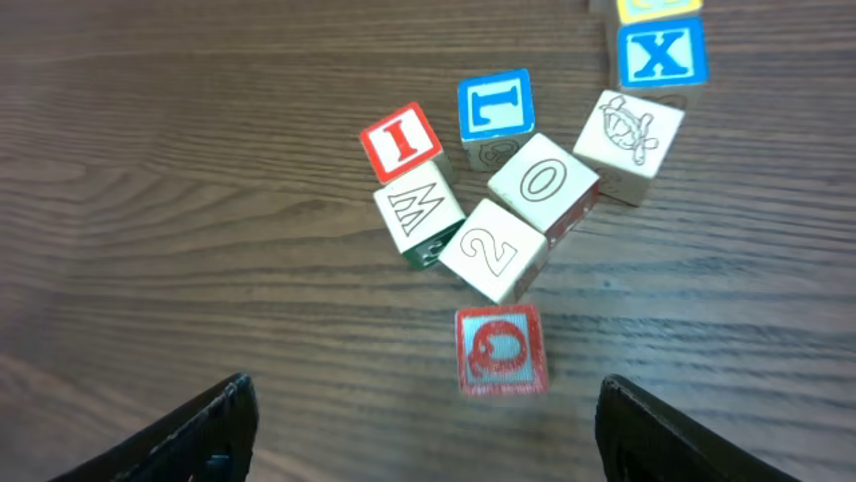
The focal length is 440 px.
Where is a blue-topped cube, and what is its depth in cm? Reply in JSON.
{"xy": [495, 95], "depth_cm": 17.9}
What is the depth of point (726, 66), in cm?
18.8
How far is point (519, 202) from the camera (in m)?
0.163
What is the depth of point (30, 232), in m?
0.282
